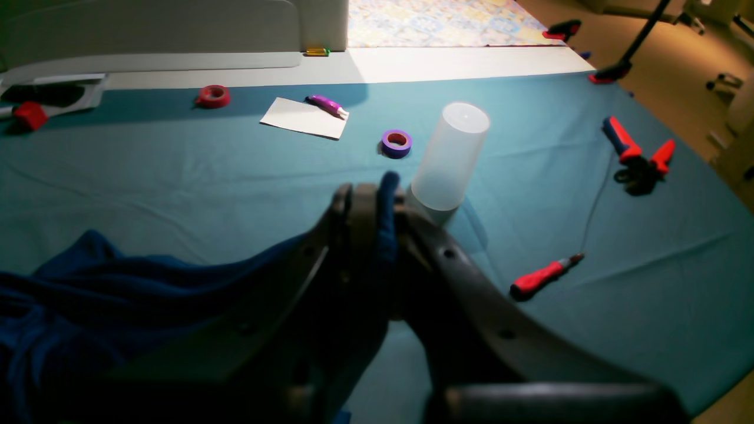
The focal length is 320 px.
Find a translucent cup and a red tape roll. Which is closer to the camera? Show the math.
Translucent cup: pixel (456, 142), depth ≈ 38.8 cm
Red tape roll: pixel (213, 99), depth ≈ 52.9 cm
Comparison: 38.8 < 52.9
Closer to the camera: translucent cup
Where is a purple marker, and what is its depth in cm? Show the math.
Location: (320, 100)
Opposite edges: (311, 95), (347, 116)
Span in pixels = √((347 − 311)² + (116 − 95)²) = 42 px
Real span ≈ 7.7 cm
Depth = focal length × real span / span in pixels = 320 × 7.7 / 42 = 58.7 cm
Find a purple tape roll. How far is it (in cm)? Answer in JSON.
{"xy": [396, 139], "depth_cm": 53.9}
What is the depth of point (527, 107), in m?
0.661
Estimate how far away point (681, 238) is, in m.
0.491
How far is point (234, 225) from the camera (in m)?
0.406
